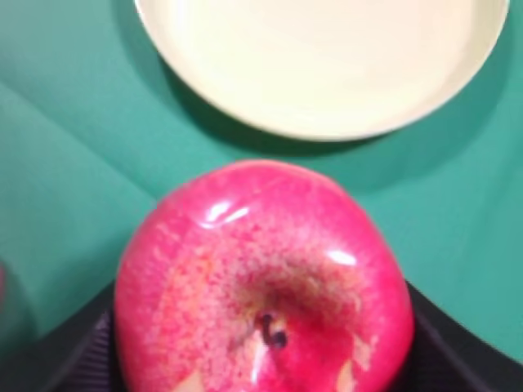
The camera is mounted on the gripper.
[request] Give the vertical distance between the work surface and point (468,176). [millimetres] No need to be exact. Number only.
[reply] 0
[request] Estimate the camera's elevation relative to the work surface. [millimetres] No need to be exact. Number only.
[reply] 202
